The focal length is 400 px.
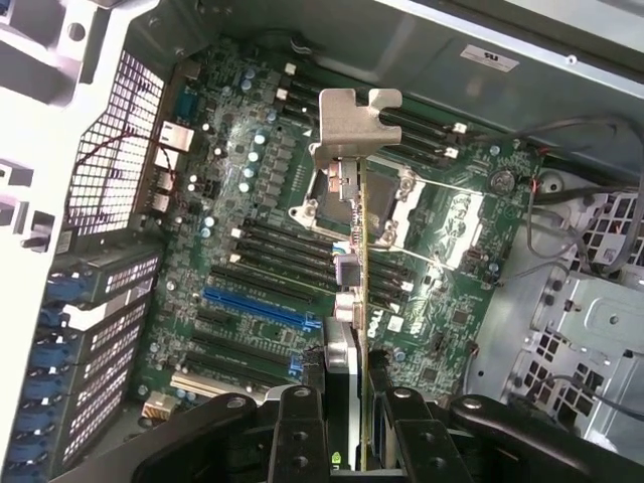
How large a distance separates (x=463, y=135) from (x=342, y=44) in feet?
0.390

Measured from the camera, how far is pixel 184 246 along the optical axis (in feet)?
1.113

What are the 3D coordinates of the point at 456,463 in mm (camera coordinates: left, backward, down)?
(-27, -79, 44)

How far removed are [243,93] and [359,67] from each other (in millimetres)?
97

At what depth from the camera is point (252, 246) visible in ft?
1.091

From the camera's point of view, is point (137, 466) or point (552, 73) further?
point (552, 73)

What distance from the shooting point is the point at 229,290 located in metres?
0.343

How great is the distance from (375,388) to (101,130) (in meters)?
0.206

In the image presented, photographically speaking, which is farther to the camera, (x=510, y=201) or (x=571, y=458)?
(x=510, y=201)

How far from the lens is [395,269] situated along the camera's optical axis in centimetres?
34.3

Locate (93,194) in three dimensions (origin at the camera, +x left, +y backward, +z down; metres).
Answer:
(0.137, -0.237, -0.031)

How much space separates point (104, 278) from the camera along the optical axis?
23.8 centimetres

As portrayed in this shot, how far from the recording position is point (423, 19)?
0.183 m

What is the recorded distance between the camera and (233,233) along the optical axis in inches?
12.54

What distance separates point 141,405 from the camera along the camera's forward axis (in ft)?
1.166

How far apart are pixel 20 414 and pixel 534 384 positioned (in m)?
0.388

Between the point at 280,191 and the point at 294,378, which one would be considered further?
the point at 294,378

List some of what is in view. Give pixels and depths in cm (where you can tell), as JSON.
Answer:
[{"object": "gpu", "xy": [354, 276]}, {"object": "motherboard", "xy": [252, 202], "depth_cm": 33.5}]
